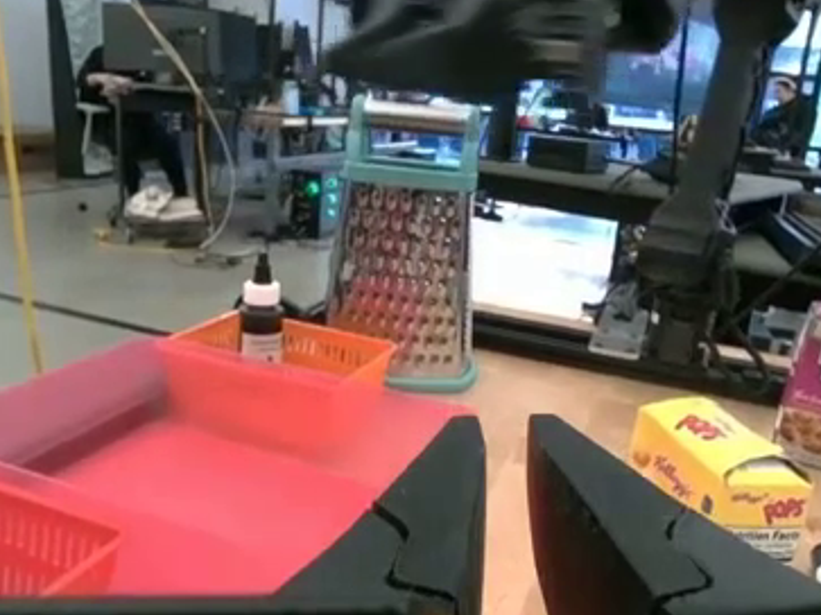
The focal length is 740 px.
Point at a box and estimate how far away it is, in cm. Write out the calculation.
Position in the image: (709, 462)
Edge pixels: (639, 413), (803, 522)
Size in pixels = √((803 - 639)² + (522 - 413)²) = 197 px
Actual size ≈ 8.0 cm
Distance from the camera = focal length × actual size / size in pixels = 740 × 8.0 / 197 = 30.1 cm
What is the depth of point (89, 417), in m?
0.477
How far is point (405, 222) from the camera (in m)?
0.635
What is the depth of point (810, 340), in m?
0.552
